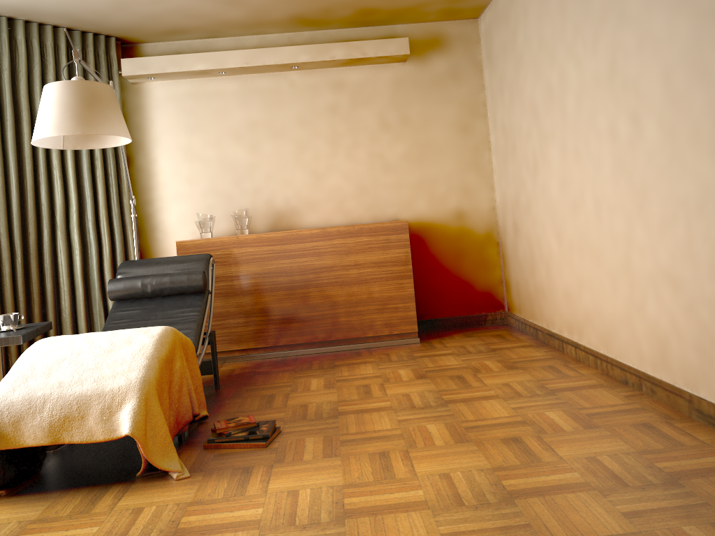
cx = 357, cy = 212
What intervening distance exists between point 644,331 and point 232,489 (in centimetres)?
190

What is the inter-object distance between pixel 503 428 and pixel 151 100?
367 cm

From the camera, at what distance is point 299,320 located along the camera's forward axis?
443 centimetres

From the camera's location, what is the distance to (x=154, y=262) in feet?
12.6

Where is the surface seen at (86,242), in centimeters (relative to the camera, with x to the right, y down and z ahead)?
(-193, 21, 439)

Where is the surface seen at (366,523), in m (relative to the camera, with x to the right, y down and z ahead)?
(0.03, 0.92, 1.83)

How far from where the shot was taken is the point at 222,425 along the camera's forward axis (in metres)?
2.66

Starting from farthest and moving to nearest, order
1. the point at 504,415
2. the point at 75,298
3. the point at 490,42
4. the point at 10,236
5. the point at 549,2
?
the point at 490,42, the point at 75,298, the point at 10,236, the point at 549,2, the point at 504,415

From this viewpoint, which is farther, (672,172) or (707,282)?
(672,172)

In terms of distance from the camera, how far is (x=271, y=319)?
4.41 metres

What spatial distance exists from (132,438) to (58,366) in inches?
23.3

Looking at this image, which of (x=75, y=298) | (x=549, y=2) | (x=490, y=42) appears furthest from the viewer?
(x=490, y=42)

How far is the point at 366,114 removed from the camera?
4938mm

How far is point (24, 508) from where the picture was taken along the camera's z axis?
7.10 ft

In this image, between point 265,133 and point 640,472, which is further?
point 265,133

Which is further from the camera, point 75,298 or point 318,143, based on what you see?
point 318,143

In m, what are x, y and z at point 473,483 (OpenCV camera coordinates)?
(0.38, 0.90, 2.04)

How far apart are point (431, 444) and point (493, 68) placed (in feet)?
10.4

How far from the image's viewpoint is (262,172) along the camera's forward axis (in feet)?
16.0

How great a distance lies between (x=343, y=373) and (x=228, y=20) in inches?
104

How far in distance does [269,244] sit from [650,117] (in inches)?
106

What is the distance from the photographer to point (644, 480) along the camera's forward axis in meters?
1.94

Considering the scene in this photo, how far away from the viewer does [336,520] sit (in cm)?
186
